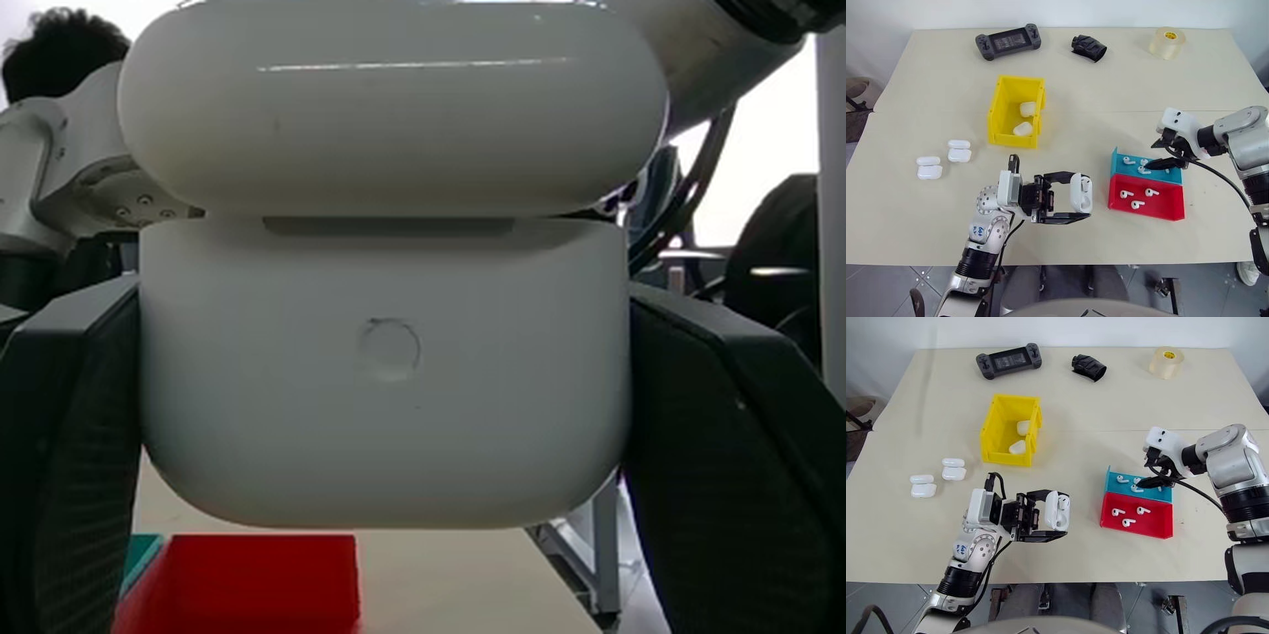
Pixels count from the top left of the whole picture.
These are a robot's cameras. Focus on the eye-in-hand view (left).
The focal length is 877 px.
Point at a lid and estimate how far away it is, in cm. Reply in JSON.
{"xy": [392, 103], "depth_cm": 7.7}
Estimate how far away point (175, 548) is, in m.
0.35
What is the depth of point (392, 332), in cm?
8.6
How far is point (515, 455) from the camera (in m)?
0.08
